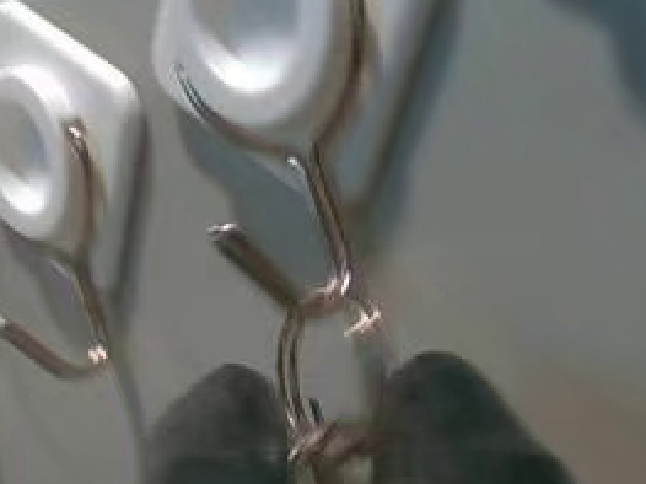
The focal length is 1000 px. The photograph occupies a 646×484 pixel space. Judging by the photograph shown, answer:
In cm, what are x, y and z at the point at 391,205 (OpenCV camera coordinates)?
(0.8, -0.4, 12.0)

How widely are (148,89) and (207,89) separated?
0.02 m

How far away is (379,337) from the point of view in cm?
12.5

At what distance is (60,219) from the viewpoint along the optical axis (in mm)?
160

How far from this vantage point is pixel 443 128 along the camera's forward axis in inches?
4.45

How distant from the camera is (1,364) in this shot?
200 millimetres

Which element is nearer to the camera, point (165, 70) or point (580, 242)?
point (580, 242)

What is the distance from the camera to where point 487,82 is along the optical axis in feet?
0.35

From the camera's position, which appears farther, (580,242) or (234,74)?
(234,74)

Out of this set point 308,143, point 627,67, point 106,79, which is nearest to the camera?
point 627,67

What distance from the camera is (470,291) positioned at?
0.11 metres

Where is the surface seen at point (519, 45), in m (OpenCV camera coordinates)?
(0.020, -0.020, 0.105)

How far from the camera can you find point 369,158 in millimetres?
119

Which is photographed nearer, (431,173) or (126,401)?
(431,173)

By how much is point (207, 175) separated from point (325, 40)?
0.04 metres

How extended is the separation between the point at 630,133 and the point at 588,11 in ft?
0.04

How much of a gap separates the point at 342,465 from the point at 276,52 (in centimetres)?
5.0

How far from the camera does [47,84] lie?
15.7cm

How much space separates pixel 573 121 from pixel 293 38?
35mm

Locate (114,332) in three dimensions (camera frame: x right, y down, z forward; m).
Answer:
(-0.035, 0.015, 0.167)

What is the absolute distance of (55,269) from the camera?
175 millimetres

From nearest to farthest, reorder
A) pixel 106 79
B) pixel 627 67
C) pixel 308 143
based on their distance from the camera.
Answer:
pixel 627 67
pixel 308 143
pixel 106 79

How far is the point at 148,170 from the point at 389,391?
65mm
